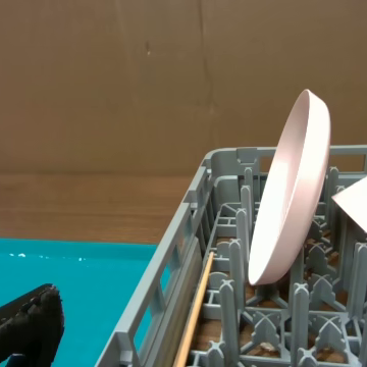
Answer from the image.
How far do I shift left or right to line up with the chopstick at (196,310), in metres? Estimate: 0.021m to the left.
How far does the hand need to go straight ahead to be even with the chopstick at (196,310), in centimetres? 15.6cm in the pointing direction.
